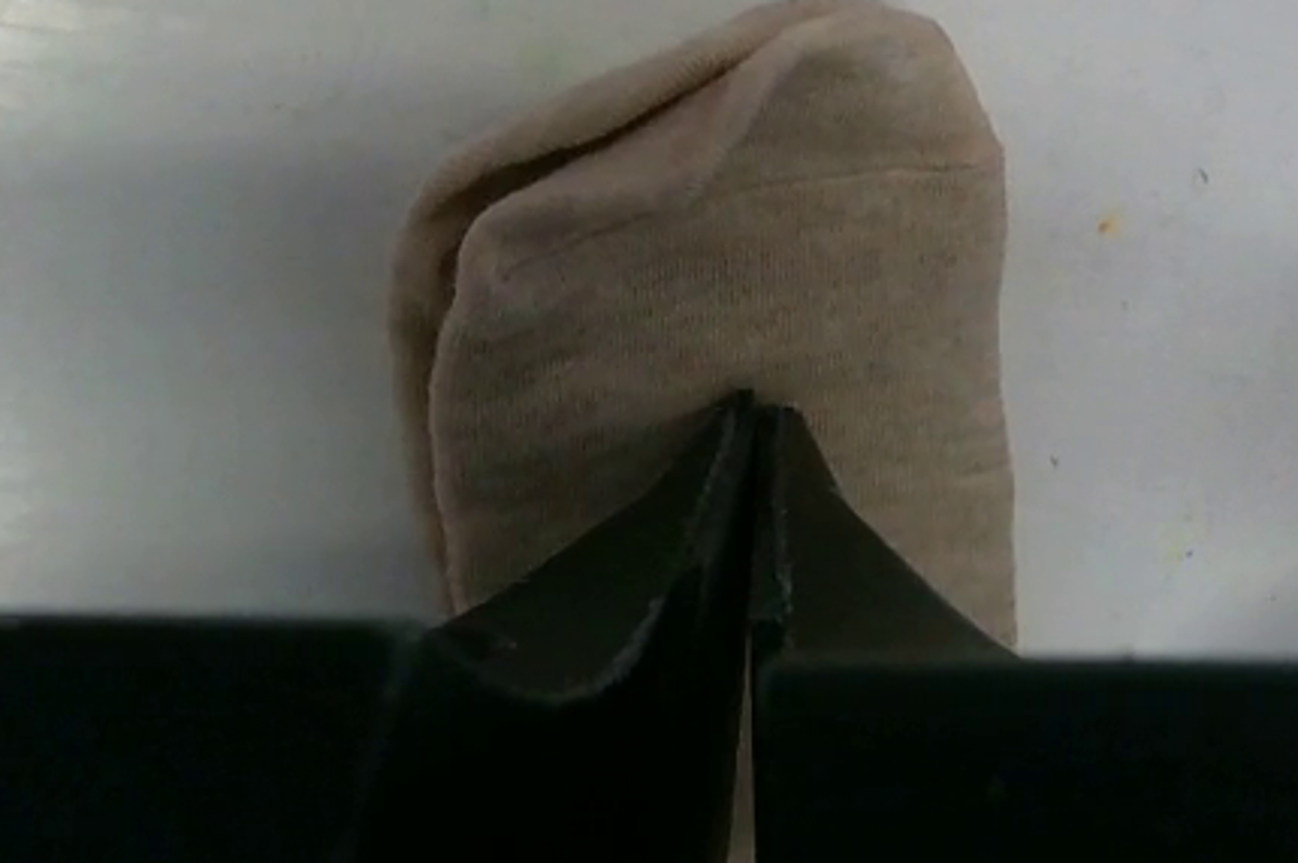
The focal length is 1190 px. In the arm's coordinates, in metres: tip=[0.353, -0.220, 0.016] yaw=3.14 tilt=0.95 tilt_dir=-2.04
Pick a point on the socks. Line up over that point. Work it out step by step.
Socks: at (716, 251)
Going straight down, the gripper lands at: (731, 420)
Error right in the image ≈ -0.005 m
Error up in the image ≈ 0.023 m
Image right, in the arm's axes = (cos(yaw), sin(yaw)) = (cos(3.14), sin(3.14)) = (-1.000, 0.002)
Image up, in the arm's axes = (-sin(yaw), cos(yaw)) = (-0.002, -1.000)
Move = error right * image right + error up * image up = -0.005 * (-1.000, 0.002) + 0.023 * (-0.002, -1.000) = (0.005, -0.023) m
Goal = tip + move = (0.353, -0.220) + (0.005, -0.023) = (0.358, -0.243) m
Length of the move = sqrt(0.005^2 + (-0.023)^2) = 0.024 m
Lined up before moving (within 0.02 m)? 0.024 >= 0.02, so no
